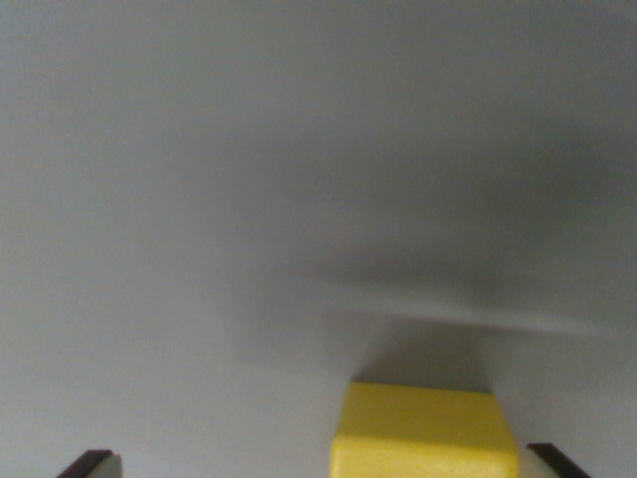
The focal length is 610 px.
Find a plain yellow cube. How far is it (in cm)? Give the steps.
Pixel: (399, 432)
Edge pixels: (336, 430), (509, 430)
Span in pixels = 509 - 336 = 173 px
Physical span ≈ 4.3 cm
Distance = focal length × physical span / span in pixels = 610 × 4.3 / 173 = 15.2 cm
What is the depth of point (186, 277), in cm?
19.2
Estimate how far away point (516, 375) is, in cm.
18.2
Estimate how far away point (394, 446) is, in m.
0.14
